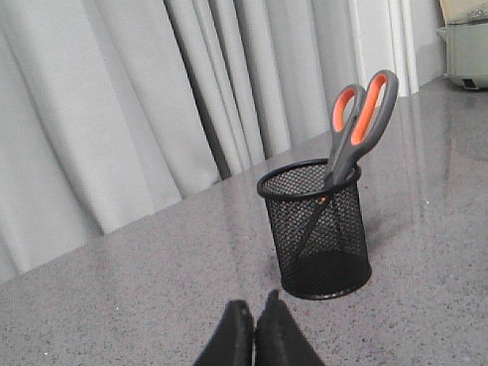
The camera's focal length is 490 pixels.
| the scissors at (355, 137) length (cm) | 11 |
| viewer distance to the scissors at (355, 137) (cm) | 40 |
